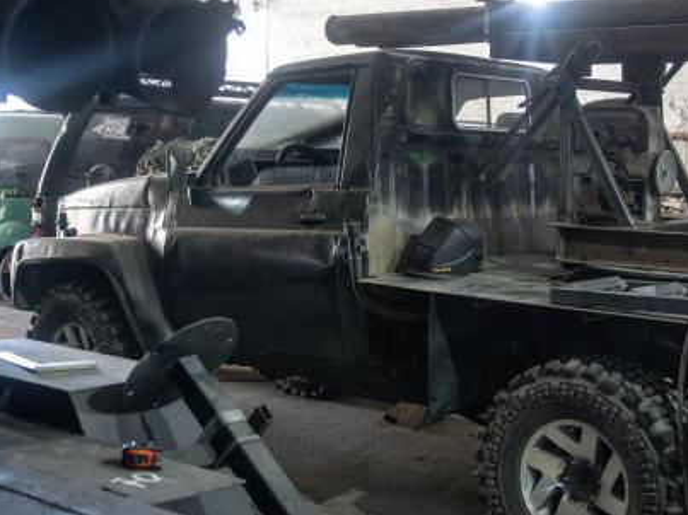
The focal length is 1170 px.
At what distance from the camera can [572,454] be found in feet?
15.1

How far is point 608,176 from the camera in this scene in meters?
5.31

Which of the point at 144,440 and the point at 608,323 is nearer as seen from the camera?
the point at 144,440

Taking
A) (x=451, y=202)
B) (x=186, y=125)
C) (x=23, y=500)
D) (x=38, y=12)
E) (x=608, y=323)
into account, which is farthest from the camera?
(x=186, y=125)

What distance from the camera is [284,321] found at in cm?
569

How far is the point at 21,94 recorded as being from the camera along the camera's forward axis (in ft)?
7.22

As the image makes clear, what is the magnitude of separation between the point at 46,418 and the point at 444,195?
9.43 ft

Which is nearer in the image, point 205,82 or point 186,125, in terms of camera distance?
point 205,82

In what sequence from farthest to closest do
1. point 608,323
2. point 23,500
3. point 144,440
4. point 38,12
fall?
point 608,323 > point 144,440 > point 23,500 > point 38,12

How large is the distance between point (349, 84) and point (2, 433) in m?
2.97

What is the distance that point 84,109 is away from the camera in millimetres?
2387

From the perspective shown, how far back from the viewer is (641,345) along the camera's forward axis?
474 centimetres

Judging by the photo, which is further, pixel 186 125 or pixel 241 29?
pixel 186 125

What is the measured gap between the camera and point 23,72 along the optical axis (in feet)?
7.06

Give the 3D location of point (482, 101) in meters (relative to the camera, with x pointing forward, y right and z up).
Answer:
(6.24, 0.74, 0.84)

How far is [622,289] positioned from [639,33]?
1.28 metres

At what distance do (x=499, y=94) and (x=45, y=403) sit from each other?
12.0ft

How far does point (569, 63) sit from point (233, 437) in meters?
2.85

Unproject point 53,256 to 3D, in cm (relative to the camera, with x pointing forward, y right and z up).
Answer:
(656, -164, 1)

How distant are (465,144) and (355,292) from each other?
1017 mm

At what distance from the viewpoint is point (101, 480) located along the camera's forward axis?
2.70m

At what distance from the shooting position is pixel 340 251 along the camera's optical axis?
5.39 m

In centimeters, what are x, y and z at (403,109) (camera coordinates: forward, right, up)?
(546, 28, 69)
